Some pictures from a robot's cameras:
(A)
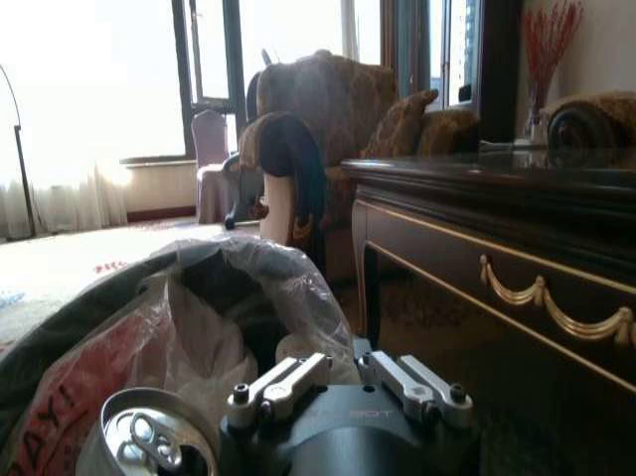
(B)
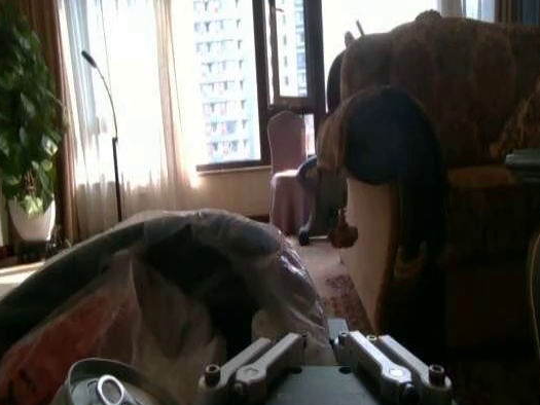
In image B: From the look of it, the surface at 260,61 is 3.68 m from the camera.
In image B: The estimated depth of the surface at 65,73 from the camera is 3.59 m.
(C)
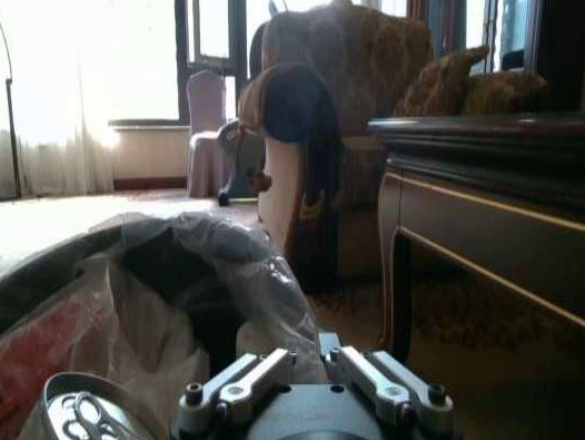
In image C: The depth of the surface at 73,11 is 3.27 m.
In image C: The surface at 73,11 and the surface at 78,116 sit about 0.71 m from each other.
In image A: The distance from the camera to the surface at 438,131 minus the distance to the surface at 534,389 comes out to 0.75 m.
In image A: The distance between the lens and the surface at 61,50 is 3.15 m.
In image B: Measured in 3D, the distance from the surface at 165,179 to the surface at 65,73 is 1.28 m.
